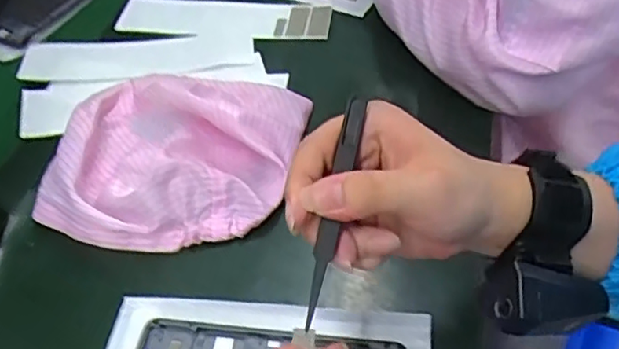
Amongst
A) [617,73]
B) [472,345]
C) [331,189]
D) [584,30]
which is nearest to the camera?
[331,189]

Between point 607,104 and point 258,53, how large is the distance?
0.32 meters

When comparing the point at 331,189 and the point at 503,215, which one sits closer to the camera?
the point at 331,189

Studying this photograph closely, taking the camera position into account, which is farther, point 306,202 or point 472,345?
point 472,345

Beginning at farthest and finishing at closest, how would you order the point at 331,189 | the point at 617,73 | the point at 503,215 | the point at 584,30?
the point at 617,73 > the point at 584,30 > the point at 503,215 > the point at 331,189

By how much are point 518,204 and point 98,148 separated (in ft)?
1.13

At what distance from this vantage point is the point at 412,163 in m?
0.29

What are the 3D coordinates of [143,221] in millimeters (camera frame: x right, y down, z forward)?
(-118, 33, 437)

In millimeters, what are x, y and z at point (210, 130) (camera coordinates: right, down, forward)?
(-79, -35, 491)

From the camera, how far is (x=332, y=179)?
0.28 metres

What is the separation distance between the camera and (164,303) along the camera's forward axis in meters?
0.41

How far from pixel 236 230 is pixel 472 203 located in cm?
20.4

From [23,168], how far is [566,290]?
0.42 metres

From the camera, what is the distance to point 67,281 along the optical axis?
0.44m

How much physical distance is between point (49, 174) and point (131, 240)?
0.278 ft

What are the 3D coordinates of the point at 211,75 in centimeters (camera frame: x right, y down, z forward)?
(-9.1, -9.2, 57.2)

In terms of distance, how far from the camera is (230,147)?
0.49 meters

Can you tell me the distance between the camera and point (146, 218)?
1.431 feet

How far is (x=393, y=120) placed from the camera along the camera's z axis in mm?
304

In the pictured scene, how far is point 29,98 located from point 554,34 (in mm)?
446

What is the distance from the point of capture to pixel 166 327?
397 millimetres

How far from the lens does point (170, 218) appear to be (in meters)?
0.44
